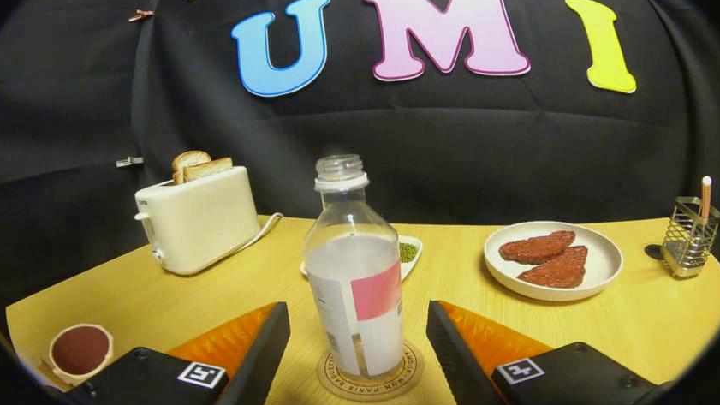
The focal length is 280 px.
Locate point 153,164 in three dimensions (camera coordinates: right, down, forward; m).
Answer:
(-0.808, -0.160, 0.874)

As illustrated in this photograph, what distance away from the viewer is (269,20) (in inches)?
22.86

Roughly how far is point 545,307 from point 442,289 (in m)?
0.110

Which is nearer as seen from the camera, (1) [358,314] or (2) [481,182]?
(1) [358,314]

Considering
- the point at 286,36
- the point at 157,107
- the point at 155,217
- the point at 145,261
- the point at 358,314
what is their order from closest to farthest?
the point at 358,314 < the point at 155,217 < the point at 145,261 < the point at 286,36 < the point at 157,107

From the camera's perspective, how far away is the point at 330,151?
0.652m

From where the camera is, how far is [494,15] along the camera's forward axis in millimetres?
415

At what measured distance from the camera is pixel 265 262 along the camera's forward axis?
407mm

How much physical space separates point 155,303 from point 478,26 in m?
0.822

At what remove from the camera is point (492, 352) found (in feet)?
0.276

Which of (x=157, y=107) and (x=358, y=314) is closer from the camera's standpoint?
(x=358, y=314)

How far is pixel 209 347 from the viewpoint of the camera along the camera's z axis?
0.087 metres

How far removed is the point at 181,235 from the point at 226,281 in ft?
0.368

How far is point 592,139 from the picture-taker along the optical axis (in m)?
0.434

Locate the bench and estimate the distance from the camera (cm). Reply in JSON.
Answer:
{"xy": [164, 300], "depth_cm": 31.4}

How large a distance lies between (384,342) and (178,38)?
119.2cm

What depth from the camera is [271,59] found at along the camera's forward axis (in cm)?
62.0

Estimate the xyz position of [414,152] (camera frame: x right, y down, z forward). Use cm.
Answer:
(11.7, -12.1, 58.3)
